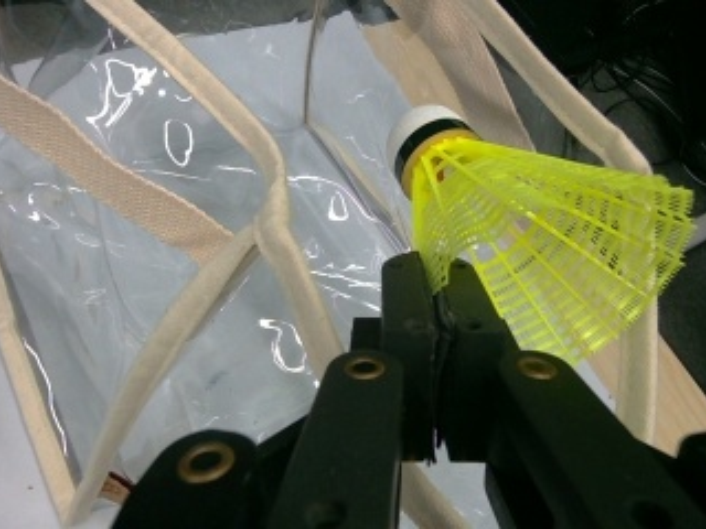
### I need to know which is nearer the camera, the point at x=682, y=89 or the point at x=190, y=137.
The point at x=190, y=137 is nearer the lens.

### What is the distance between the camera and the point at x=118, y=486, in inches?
About 8.4 in from the camera.

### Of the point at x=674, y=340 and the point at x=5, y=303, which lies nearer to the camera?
The point at x=5, y=303 is nearer.

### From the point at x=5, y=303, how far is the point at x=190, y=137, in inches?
approx 5.8 in

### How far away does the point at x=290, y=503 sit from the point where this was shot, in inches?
1.9 in.

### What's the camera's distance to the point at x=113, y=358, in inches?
I'd say 11.0 in.

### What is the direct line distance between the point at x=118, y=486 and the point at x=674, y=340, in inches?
Estimated: 49.6 in.

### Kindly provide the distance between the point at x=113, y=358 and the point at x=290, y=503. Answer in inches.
That's roughly 10.4 in.

